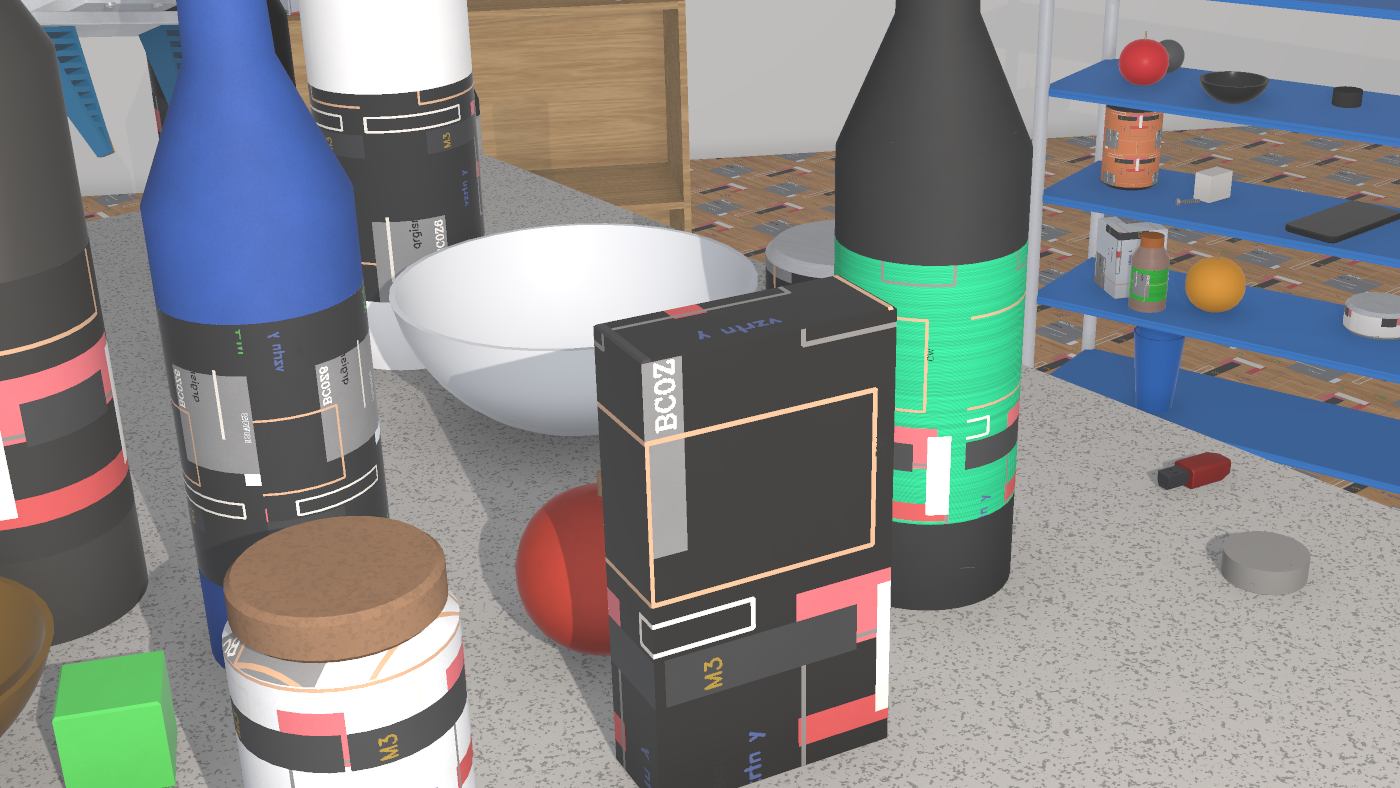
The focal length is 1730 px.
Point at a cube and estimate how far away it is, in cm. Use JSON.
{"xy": [116, 723], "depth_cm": 59.9}
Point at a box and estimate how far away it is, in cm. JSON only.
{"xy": [748, 530], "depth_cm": 56.8}
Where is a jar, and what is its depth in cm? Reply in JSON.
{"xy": [347, 659], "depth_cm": 49.0}
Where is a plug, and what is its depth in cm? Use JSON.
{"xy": [1195, 471], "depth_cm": 80.1}
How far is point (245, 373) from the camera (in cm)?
62.1
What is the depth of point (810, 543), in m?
0.582
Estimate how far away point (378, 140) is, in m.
0.906
